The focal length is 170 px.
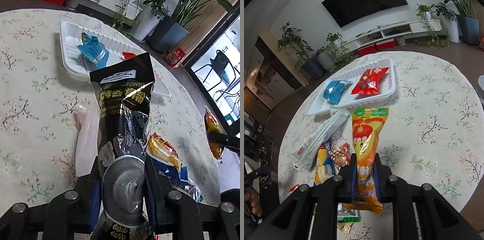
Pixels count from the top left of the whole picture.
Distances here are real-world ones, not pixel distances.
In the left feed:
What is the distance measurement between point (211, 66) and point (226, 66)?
1.002 feet

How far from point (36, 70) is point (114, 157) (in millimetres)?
239

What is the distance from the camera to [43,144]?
0.662 feet

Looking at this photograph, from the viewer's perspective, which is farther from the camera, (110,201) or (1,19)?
(1,19)

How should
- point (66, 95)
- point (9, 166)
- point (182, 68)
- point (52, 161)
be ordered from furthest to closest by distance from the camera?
point (182, 68), point (66, 95), point (52, 161), point (9, 166)

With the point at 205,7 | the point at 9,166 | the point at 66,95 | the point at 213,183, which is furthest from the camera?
the point at 205,7

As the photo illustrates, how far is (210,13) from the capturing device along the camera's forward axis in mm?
2121

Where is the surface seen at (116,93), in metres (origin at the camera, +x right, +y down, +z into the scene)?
(-0.002, -0.019, 0.121)

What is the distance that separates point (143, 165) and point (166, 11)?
8.004ft

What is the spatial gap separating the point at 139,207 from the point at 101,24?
0.60 metres

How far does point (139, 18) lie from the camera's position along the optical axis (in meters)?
2.01

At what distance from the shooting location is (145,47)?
7.458 feet

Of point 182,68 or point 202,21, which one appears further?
point 182,68

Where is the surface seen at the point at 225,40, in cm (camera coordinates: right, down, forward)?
(194.5, -145.8, 255.1)

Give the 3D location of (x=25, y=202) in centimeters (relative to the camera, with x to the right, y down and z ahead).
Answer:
(-9.8, 8.5, 14.7)

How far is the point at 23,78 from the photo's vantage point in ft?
0.79

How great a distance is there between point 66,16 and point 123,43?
0.679 ft

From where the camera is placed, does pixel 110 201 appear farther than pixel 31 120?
No

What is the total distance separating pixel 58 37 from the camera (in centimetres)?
36.3

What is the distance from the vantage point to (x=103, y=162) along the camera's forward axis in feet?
0.34

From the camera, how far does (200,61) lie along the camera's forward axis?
2.76m

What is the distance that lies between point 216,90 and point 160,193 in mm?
3195

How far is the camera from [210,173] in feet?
1.21
